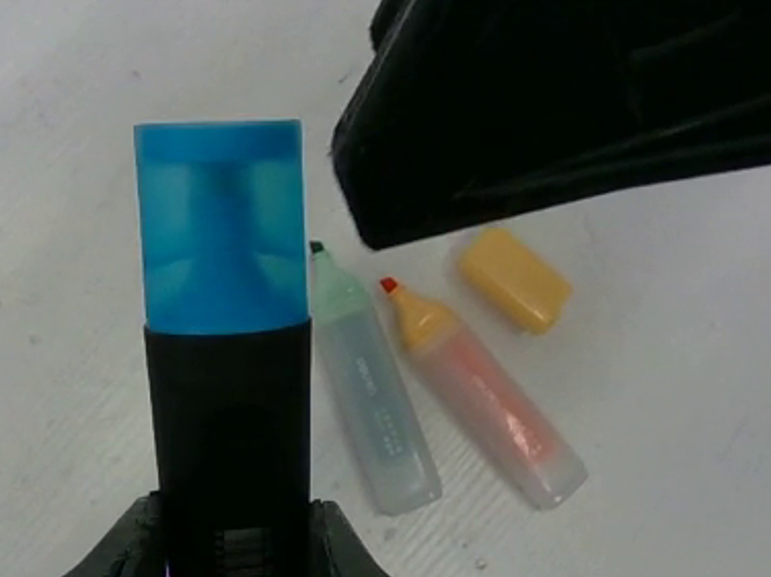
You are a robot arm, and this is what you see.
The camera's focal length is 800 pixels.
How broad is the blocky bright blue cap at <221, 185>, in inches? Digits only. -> 1.0
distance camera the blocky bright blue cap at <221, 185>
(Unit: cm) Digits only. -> 11.9
